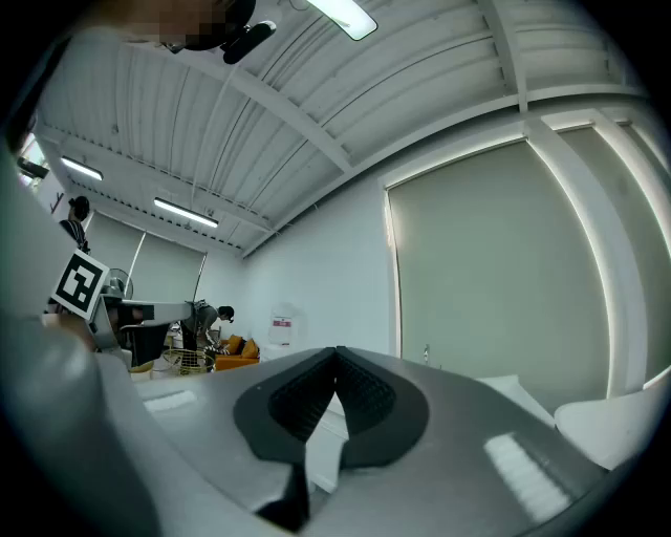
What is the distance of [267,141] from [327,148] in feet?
2.30

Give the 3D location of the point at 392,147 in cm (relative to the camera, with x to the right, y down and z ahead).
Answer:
(53.8, -115.9, 126.2)

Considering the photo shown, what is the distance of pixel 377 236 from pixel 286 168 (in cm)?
146.3

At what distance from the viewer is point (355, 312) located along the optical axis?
4.060 feet

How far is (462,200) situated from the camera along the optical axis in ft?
3.40

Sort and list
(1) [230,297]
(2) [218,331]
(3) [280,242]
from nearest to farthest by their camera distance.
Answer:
(3) [280,242], (2) [218,331], (1) [230,297]

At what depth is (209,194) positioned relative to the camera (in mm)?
2015

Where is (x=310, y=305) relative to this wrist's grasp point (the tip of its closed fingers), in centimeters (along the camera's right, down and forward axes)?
(-26.7, 35.2, 153.6)

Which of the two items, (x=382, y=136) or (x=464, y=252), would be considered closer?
(x=464, y=252)

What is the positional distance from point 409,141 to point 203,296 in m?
4.72

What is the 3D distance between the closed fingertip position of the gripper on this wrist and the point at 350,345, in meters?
1.21

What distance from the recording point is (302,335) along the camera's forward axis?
1587mm

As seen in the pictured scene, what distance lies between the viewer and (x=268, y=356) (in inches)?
55.97

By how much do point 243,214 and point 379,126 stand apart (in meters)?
2.42

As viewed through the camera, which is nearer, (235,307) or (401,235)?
(401,235)

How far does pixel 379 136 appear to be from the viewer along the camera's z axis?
4.363ft

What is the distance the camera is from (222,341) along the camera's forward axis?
2.71 meters

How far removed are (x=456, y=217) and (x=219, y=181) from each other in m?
2.92

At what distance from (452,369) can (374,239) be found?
3.753ft

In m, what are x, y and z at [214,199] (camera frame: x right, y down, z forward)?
(-1.993, -1.108, 2.087)

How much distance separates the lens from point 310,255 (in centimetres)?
191.9

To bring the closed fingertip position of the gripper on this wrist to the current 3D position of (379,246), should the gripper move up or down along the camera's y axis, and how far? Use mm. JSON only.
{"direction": "up", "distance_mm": 224}

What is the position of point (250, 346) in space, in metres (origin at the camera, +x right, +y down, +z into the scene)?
(-1.327, 1.211, 2.102)

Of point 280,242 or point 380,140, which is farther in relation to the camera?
point 280,242

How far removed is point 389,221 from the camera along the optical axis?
1420mm

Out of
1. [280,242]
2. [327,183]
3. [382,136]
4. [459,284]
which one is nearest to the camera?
[459,284]

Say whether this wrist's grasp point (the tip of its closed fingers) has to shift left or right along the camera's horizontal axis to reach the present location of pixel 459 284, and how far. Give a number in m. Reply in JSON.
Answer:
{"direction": "right", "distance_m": 0.861}
